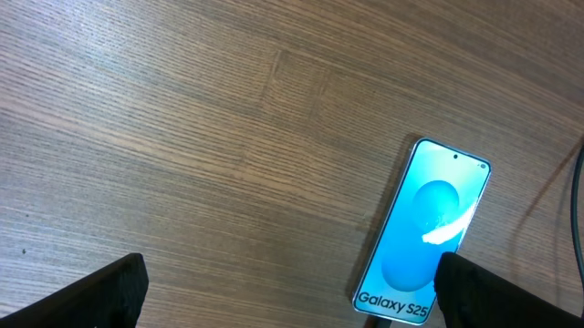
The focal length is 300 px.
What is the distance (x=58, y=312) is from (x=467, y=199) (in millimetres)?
260

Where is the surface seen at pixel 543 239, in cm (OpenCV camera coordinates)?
(22.8, 6.7, 26.6)

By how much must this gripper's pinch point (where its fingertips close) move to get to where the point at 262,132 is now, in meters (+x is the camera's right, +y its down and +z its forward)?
(-0.020, -0.057, 0.113)

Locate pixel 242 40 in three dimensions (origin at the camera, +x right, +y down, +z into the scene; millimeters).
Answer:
(-34, -83, 197)

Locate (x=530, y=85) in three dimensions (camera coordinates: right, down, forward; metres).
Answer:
(0.195, -0.066, 0.239)

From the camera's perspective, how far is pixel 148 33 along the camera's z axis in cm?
18.7

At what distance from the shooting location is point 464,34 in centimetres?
22.3

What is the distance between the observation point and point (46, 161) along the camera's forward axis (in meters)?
0.19

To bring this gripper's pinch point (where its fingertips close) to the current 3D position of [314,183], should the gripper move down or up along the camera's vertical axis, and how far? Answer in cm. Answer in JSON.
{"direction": "up", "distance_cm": 2.0}

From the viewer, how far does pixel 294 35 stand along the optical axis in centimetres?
20.2

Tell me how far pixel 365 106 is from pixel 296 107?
0.05m

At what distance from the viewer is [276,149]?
21.2 cm

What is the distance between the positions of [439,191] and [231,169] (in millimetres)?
162

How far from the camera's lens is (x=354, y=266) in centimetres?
23.7

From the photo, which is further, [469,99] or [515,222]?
[515,222]

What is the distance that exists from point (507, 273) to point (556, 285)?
0.06m

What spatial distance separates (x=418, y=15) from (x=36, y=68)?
25.7cm

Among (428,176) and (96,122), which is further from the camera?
(428,176)

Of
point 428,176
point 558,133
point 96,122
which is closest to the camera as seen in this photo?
point 96,122

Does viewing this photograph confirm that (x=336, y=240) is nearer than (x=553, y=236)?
Yes

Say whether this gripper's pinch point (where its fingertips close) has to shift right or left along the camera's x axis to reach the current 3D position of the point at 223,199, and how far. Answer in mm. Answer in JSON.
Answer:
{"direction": "left", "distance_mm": 49}

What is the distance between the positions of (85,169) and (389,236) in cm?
22.3

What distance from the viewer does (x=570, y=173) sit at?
260 mm

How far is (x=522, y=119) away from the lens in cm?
24.3

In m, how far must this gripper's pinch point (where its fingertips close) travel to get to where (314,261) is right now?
0.14

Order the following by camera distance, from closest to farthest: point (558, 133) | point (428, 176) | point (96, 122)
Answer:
point (96, 122), point (428, 176), point (558, 133)

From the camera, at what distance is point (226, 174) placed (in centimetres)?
20.9
